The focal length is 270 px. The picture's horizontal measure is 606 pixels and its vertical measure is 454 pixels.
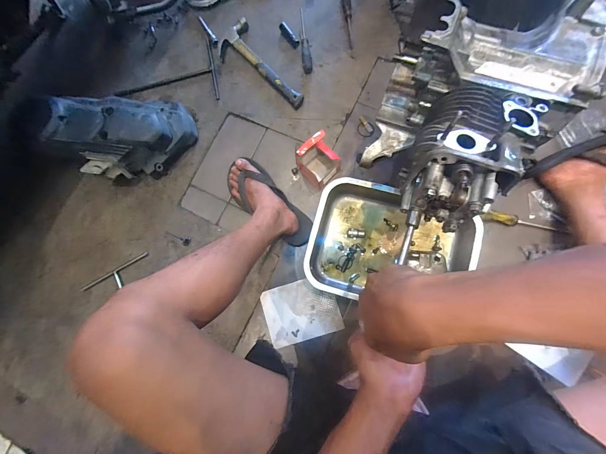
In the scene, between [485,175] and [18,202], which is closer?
[485,175]

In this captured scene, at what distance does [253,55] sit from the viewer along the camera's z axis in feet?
2.547

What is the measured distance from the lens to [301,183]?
71.8 cm

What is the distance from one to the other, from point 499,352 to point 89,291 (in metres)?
1.049

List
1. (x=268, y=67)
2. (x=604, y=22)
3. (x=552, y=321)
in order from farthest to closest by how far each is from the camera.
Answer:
(x=268, y=67)
(x=604, y=22)
(x=552, y=321)

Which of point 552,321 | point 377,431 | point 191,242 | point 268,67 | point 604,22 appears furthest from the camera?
point 268,67

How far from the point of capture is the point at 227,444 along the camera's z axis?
0.986 ft

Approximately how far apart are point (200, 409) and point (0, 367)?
0.855 metres

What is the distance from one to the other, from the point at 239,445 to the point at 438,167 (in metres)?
0.387

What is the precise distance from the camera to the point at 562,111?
1.128ft

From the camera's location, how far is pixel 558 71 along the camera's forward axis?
13.30 inches

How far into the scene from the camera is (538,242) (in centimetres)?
64.8

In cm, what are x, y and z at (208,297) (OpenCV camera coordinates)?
(-13.0, 9.8, 37.8)

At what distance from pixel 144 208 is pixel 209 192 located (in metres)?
0.166

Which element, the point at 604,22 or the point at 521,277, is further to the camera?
the point at 604,22

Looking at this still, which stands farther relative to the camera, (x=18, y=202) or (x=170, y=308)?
(x=18, y=202)

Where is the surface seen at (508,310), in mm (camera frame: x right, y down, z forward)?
(119, 48, 159)

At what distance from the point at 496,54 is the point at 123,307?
538mm

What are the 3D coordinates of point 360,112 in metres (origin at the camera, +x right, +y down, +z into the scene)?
(0.154, -0.310, 0.737)

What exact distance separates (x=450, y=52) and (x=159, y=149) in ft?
2.144

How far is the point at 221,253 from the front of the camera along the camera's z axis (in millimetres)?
428

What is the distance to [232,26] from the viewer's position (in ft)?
2.613

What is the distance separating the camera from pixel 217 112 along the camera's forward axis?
2.475 ft
